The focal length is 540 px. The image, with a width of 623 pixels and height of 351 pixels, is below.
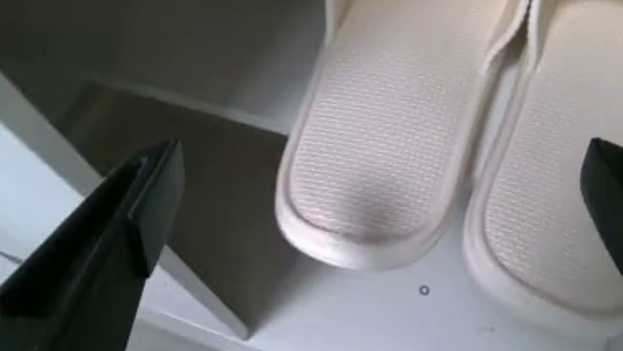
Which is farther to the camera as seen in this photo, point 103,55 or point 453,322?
point 453,322

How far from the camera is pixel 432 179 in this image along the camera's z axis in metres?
0.19

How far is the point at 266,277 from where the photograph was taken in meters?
0.43

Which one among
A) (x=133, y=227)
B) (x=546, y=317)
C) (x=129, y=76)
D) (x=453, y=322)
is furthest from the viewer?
(x=453, y=322)

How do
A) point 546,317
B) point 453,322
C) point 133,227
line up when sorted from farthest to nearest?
point 453,322, point 546,317, point 133,227

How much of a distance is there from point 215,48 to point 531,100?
0.15 meters

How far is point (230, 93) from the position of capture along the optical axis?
255 millimetres

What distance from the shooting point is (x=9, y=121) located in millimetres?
159

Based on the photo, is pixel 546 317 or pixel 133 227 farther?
pixel 546 317

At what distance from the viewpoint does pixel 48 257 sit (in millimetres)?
87

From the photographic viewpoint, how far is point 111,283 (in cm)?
9.1

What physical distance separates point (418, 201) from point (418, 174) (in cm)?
1.1

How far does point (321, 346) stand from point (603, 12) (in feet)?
0.98

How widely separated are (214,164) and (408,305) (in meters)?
0.21

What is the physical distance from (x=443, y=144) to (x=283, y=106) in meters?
0.08

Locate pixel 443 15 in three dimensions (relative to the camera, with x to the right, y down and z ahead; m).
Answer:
(0.057, -0.069, 0.228)

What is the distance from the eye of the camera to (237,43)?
0.873 feet

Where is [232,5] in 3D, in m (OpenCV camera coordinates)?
(-0.040, -0.086, 0.277)

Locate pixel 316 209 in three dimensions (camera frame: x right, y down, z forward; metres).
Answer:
(0.002, 0.012, 0.197)

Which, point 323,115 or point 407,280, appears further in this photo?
point 407,280

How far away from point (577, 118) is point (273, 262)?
292 millimetres

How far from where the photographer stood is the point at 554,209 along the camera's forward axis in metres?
0.18

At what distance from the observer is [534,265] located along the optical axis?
170 mm
